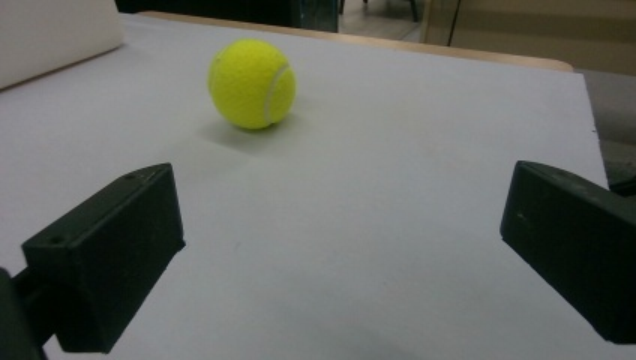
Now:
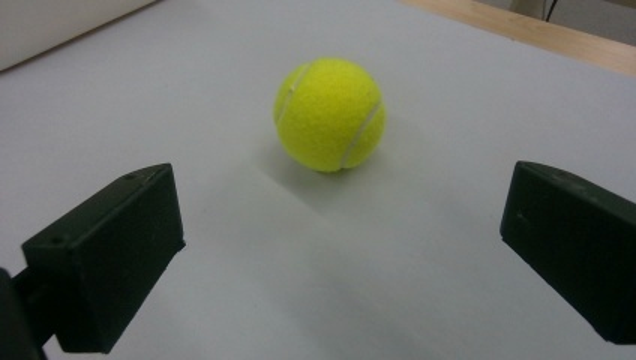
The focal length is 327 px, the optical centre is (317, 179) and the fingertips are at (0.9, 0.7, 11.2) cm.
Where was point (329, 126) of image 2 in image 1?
[249, 77]
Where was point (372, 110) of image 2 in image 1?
[282, 67]
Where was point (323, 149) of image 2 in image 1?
[247, 97]
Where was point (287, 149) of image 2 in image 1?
[220, 108]
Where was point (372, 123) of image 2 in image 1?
[284, 78]
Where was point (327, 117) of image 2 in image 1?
[247, 70]
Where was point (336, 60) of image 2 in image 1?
[251, 39]
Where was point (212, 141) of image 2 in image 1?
[159, 128]
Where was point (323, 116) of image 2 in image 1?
[243, 69]
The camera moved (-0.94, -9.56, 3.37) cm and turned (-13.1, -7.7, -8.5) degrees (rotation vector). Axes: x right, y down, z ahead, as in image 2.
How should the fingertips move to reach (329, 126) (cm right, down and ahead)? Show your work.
Match in image 1: (249, 77)
Lens distortion: small
With the camera's turn undone = (249, 77) rotated by (13.1, 7.7, 8.5) degrees = (312, -17)
Disparity in y = -17 − 126 = -143 px
Pixels from centre = -17 − 179 = -196 px
Depth = (focal length × move down − pixels from centre × move ahead) / disparity = (327 × (-9.56) − (-196) × 3.37) / (-143) = (-3126.12 − (-660.52)) / (-143) = -2465.6 / (-143) = 17.2 cm
Right of the camera = (x − centre x) × depth / focal length = (329 − 317) × 17.2 / 327 = 0.6 cm
Down from the camera = (y − centre y) × depth / focal length = (126 − 179) × 17.2 / 327 = -2.8 cm
From the fingertips = (right, down, depth) − fingertips = (0.6, -2.8, 17.2) − (0.9, 0.7, 11.2) = (-0.3, -3.5, 6.0) cm
Between the fingers? no
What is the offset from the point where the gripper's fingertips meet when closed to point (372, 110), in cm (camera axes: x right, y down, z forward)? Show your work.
Match in image 1: (282, 67)
Lens distortion: small
With the camera's turn undone = (282, 67) rotated by (13.1, 7.7, 8.5) degrees = (349, -26)
Disparity in y = -26 − 110 = -136 px
Pixels from centre = -26 − 179 = -205 px
Depth = (focal length × move down − pixels from centre × move ahead) / disparity = (327 × (-9.56) − (-205) × 3.37) / (-136) = (-3126.12 − (-690.85)) / (-136) = -2435.27 / (-136) = 17.9 cm
Right of the camera = (x − centre x) × depth / focal length = (372 − 317) × 17.9 / 327 = 3.0 cm
Down from the camera = (y − centre y) × depth / focal length = (110 − 179) × 17.9 / 327 = -3.8 cm
From the fingertips = (right, down, depth) − fingertips = (3.0, -3.8, 17.9) − (0.9, 0.7, 11.2) = (2.1, -4.5, 6.7) cm
Between the fingers? no
